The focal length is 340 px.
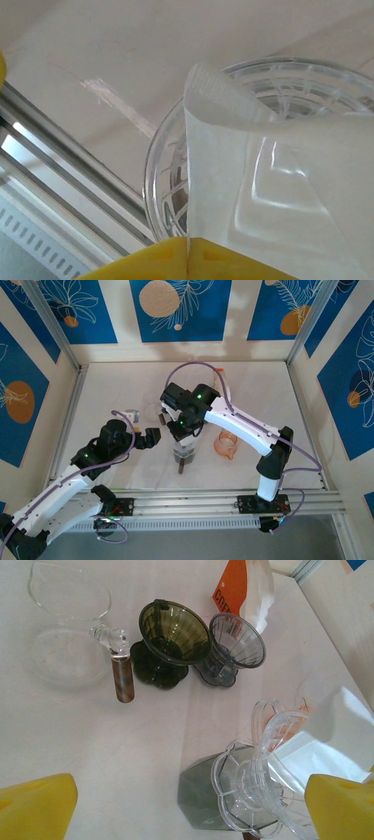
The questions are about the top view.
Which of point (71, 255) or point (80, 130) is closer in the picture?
point (80, 130)

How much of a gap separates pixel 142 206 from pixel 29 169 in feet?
0.420

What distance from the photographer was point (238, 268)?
0.073 m

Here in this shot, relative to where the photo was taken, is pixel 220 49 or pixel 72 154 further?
pixel 72 154

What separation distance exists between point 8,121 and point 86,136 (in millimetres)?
89

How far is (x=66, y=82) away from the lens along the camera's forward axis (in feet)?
1.048

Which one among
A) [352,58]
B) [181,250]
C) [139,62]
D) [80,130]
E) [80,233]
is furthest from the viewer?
[80,233]

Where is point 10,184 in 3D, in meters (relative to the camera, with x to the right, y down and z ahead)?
(-0.193, 0.048, 0.368)

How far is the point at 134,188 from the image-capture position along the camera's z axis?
33.5cm

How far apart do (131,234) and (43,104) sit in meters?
0.158

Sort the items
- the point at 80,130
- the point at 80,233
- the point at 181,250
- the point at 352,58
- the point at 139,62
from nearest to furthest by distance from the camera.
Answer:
the point at 181,250 → the point at 352,58 → the point at 139,62 → the point at 80,130 → the point at 80,233

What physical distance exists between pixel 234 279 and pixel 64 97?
0.292 meters

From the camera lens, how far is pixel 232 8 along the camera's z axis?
0.885 ft

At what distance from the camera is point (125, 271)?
0.071 metres

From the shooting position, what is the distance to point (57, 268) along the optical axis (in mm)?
387

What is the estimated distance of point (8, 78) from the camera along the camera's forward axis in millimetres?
332

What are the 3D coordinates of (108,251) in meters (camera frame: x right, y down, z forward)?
(-0.083, 0.119, 0.363)

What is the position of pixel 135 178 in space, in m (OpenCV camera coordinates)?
(-0.050, 0.037, 0.332)

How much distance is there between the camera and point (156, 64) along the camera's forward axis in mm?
296

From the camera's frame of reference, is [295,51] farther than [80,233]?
No

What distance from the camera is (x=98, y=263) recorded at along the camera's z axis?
370 millimetres

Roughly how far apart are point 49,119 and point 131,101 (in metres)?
0.090

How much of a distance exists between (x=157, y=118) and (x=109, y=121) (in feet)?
0.155
